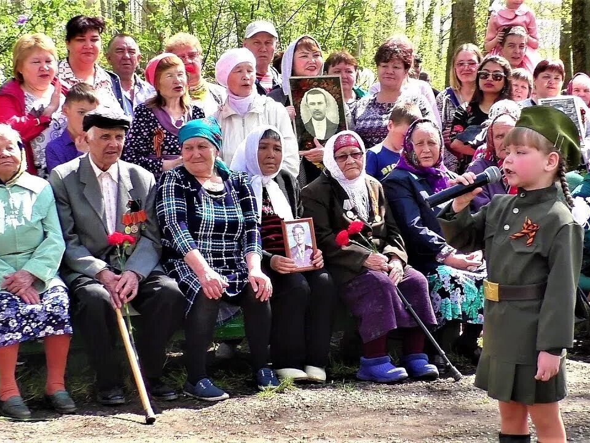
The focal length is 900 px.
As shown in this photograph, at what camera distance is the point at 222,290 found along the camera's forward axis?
5.56 metres

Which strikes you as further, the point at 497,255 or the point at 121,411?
the point at 121,411

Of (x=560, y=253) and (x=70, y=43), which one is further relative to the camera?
(x=70, y=43)

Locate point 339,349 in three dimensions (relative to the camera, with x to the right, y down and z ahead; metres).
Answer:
(0.34, 0.97, 6.78)

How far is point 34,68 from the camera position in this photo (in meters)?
6.36

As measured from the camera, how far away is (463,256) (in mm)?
6391

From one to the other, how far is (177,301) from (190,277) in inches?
7.4

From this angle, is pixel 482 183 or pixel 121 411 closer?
pixel 482 183

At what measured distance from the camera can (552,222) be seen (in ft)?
12.4

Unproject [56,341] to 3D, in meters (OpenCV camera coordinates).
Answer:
(-1.41, 0.71, 5.32)

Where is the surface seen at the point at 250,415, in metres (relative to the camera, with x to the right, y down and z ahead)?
(-0.26, 1.13, 5.24)

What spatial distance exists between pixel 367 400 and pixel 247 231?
1341mm

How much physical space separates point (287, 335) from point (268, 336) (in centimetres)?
20

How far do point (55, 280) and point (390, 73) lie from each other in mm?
3615

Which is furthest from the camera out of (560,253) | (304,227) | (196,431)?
(304,227)

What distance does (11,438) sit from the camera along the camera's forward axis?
15.7 feet

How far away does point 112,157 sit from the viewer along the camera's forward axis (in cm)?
571

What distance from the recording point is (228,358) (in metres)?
6.56

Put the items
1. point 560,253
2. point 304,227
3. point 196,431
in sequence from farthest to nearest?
point 304,227, point 196,431, point 560,253

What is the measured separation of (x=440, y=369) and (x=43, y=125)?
3241mm

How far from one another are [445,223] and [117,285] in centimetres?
228

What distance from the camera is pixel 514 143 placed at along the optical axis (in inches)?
153

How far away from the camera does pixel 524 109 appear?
156 inches
